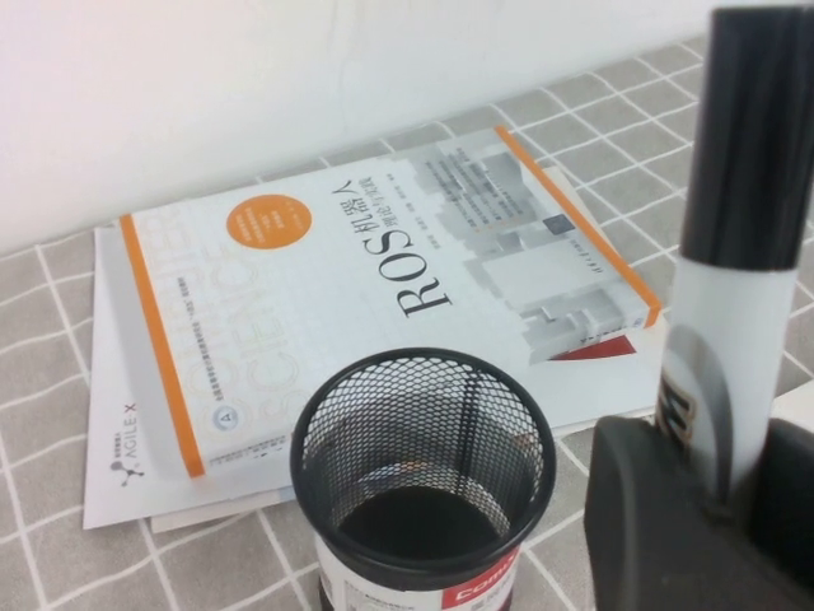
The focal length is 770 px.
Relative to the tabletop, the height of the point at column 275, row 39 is 10 centimeters.
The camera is 33 centimeters above the tabletop.
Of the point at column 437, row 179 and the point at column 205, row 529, the point at column 205, row 529 is lower.
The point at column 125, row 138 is 5 centimeters above the tabletop.
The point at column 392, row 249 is 2 centimeters above the tabletop.
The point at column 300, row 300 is 2 centimeters above the tabletop.
